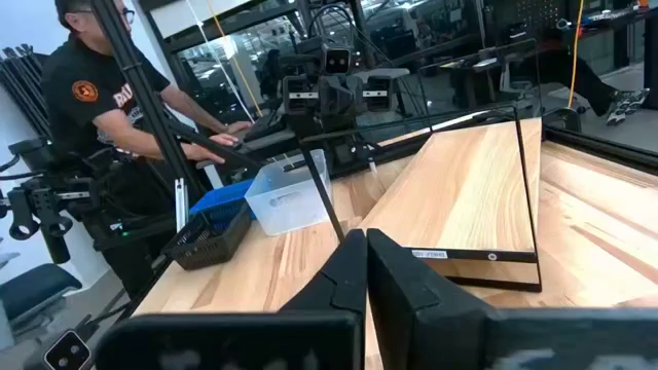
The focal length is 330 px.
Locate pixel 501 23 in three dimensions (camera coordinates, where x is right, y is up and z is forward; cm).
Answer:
(114.4, 113.0, 230.4)

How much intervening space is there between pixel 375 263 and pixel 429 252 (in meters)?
0.275

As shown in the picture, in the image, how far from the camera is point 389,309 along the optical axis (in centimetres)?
7.5

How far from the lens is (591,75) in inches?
114.40

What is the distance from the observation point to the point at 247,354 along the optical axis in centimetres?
3.5

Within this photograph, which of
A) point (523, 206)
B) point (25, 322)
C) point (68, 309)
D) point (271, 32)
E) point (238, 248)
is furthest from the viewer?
point (271, 32)

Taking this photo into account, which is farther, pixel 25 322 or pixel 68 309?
pixel 68 309

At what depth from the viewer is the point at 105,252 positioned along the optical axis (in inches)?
32.79

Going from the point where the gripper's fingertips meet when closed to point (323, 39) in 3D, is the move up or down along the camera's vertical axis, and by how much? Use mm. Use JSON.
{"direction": "up", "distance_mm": 278}

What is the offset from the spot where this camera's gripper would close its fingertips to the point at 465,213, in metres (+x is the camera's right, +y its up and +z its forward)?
(0.138, -0.014, 0.276)

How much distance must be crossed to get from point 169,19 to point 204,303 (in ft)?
13.347

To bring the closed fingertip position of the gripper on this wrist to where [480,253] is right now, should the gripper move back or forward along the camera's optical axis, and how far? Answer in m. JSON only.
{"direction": "forward", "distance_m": 0.206}

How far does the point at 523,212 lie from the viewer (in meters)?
0.354

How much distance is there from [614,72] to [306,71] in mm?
4374

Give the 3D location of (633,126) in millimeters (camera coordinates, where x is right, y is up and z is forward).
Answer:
(2303, 453, 2564)

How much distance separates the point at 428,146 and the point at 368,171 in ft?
0.491

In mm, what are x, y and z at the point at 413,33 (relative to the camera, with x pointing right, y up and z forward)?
(880, 1735, 3797)

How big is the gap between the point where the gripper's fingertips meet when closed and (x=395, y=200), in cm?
36.3

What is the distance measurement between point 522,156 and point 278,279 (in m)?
0.372

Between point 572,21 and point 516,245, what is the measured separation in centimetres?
265.8

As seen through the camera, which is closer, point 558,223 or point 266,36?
point 558,223

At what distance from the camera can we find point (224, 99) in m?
3.911

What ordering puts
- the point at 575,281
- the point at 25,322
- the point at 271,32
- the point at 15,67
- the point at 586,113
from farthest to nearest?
the point at 271,32, the point at 586,113, the point at 15,67, the point at 25,322, the point at 575,281

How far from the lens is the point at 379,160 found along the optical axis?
0.764m

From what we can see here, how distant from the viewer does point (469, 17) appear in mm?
3661

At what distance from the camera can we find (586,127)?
282.3 cm

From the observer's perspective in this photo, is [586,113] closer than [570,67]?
No
